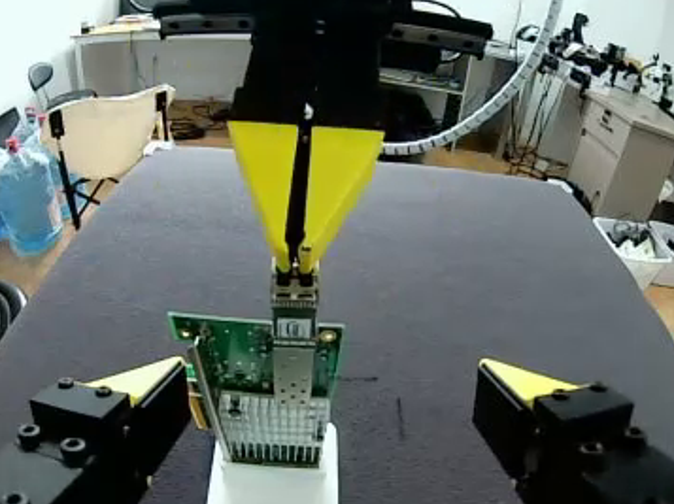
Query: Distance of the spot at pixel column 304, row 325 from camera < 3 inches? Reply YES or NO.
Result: NO
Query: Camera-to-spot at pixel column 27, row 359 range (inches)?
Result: 9.9 inches
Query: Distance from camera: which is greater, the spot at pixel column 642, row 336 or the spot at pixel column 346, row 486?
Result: the spot at pixel column 642, row 336
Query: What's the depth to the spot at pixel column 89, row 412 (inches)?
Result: 2.6 inches
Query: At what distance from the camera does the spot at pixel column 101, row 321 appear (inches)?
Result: 11.8 inches
